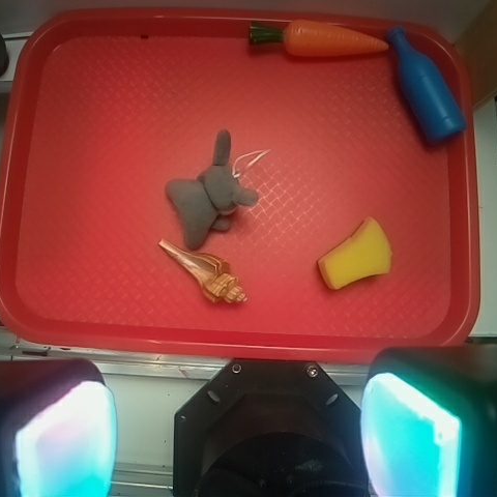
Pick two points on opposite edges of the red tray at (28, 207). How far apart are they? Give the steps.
Real size: about 41.7 cm
Opposite edges: (0, 175), (475, 193)
Size in pixels = sqrt((475 - 0)^2 + (193 - 175)^2) = 475 px
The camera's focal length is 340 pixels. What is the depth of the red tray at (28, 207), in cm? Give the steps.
Depth = focal length * real size / size in pixels = 340 * 41.7 / 475 = 29.8 cm
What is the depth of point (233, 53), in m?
0.315
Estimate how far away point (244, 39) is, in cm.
31.6
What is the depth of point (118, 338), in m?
0.273
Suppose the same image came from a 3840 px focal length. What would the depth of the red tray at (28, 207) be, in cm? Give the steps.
Depth = focal length * real size / size in pixels = 3840 * 41.7 / 475 = 337.1 cm
